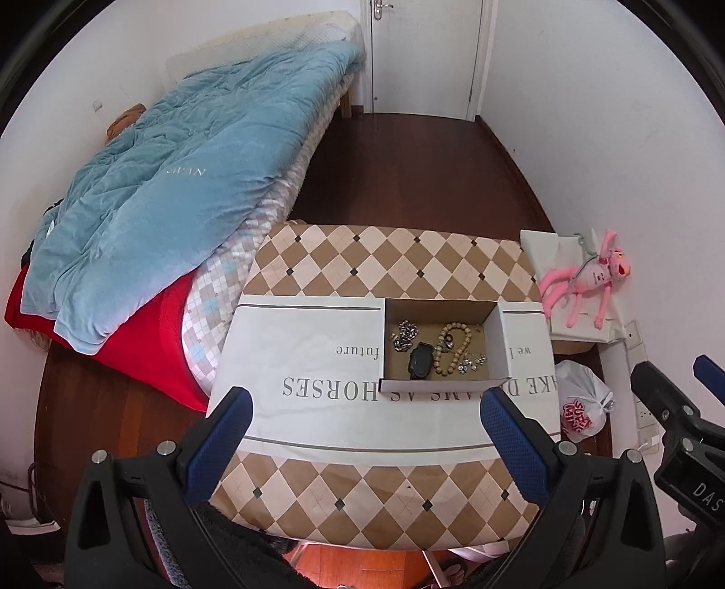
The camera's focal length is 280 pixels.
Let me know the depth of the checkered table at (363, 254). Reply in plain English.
The checkered table at (363, 254) sits 522 mm from the camera.
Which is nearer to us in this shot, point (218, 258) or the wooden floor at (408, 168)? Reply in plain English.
Looking at point (218, 258) and the wooden floor at (408, 168), what sits nearer the lens is point (218, 258).
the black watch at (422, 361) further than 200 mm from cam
Yes.
